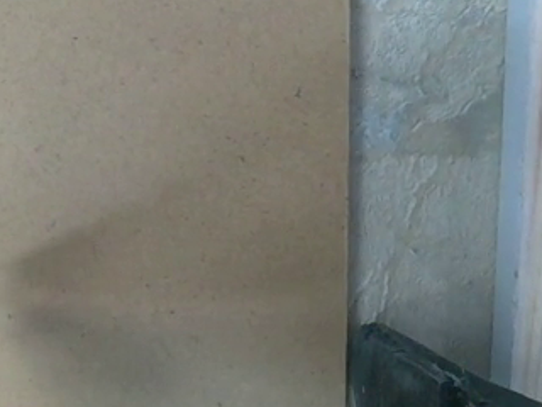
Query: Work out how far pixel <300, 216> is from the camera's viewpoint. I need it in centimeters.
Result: I'd say 15.1 cm.
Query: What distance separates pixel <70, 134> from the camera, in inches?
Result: Roughly 6.0 in.
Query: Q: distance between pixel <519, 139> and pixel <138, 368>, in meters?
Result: Roughly 0.091 m.
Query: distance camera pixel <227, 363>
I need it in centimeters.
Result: Close to 16.1 cm.
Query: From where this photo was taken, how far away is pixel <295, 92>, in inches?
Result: It's 5.7 in away.
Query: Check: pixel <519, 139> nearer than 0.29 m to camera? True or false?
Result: true
